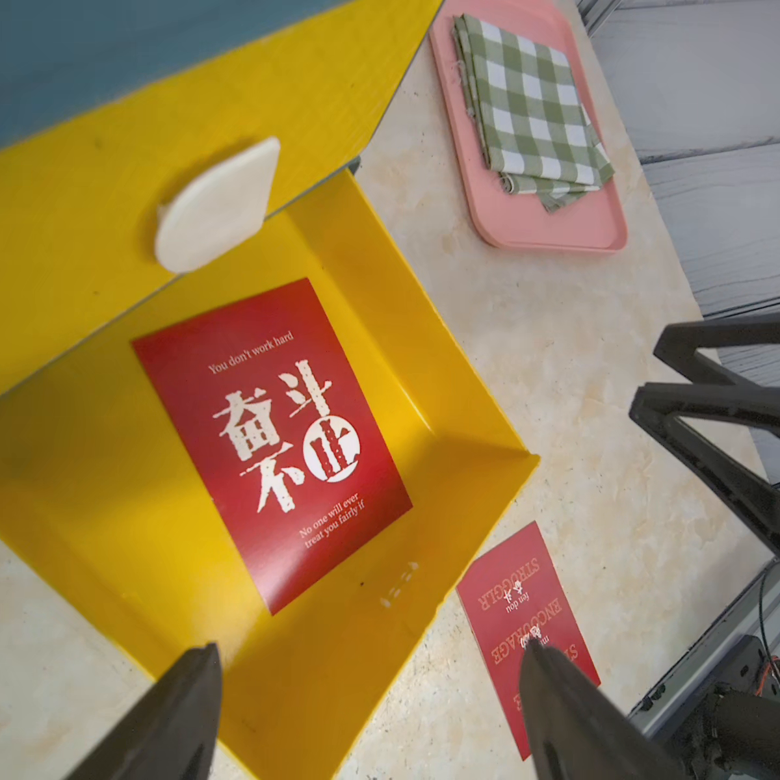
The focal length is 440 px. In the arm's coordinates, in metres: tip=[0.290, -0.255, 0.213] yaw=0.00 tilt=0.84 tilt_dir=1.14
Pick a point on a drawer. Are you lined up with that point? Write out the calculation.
Drawer: pixel (69, 464)
Spot straight below the gripper: (244, 594)
Offset right in the picture: about -0.079 m
Offset up in the picture: about 0.054 m
Picture right, in the arm's axes = (cos(yaw), sin(yaw)) = (cos(0.00), sin(0.00)) = (1.000, 0.000)
Picture up, in the arm's axes = (-sin(yaw), cos(yaw)) = (0.000, 1.000)
Move = offset right * picture right + offset up * picture up = -0.079 * (1.000, 0.000) + 0.054 * (0.000, 1.000) = (-0.079, 0.054) m
Goal = tip + move = (0.290, -0.255) + (-0.079, 0.054) = (0.211, -0.201) m
Length of the move = sqrt((-0.079)^2 + 0.054^2) = 0.096 m
Lined up (within 0.02 m)? 0.096 >= 0.02, so no
